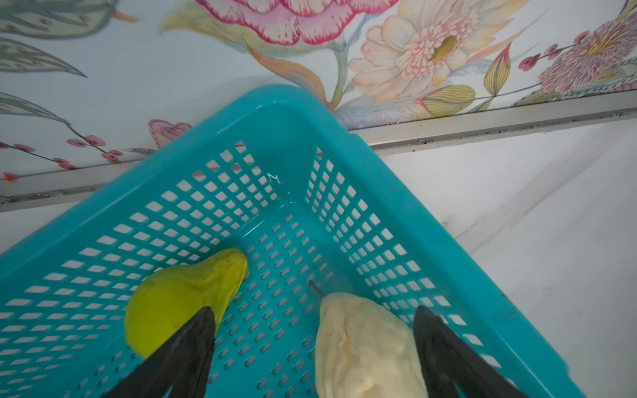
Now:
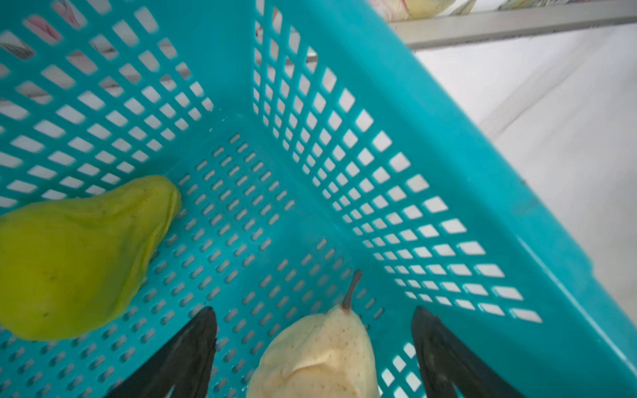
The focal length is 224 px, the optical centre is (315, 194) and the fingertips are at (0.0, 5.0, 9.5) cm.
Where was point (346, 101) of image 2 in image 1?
[375, 219]
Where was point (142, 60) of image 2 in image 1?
[232, 168]
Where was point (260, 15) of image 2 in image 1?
[318, 159]
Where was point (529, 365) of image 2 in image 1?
out of view
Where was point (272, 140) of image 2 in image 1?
[317, 222]
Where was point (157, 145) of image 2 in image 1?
[236, 225]
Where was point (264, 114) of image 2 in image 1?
[313, 205]
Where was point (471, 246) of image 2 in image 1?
[473, 337]
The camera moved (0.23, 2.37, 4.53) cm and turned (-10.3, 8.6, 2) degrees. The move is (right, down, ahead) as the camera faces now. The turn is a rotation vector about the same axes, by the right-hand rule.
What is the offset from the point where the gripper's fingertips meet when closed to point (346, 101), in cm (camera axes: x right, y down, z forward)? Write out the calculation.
Match in image 1: (375, 219)
Lens distortion: small, but non-square pixels can throw off triangulation
Depth: about 9.5 cm
Right of the camera: about 1.3 cm
Down from the camera: about -3.7 cm
Offset = (right, down, depth) - fingertips = (1.3, -3.7, 9.5) - (0.0, 5.0, 9.5) = (1.3, -8.7, 0.0) cm
Between the fingers? no
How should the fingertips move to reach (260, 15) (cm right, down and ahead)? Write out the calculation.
Match in image 1: (318, 159)
Lens distortion: small
With the camera's turn undone = (318, 159) rotated by (10.3, -8.6, -2) degrees = (281, 116)
Disparity in y = 116 - 15 = 101 px
Pixels from centre = 116 - 194 = -78 px
Depth = (focal length * move down - pixels from centre * move ahead) / disparity = (224 * 2.37 - (-78) * 4.53) / 101 = (530.88 - (-353.34)) / 101 = 884.22 / 101 = 8.8 cm
Right of the camera: about -2.1 cm
Down from the camera: about -6.6 cm
Offset = (right, down, depth) - fingertips = (-2.1, -6.6, 8.8) - (0.0, 5.0, 9.5) = (-2.1, -11.6, -0.7) cm
Between the fingers? no
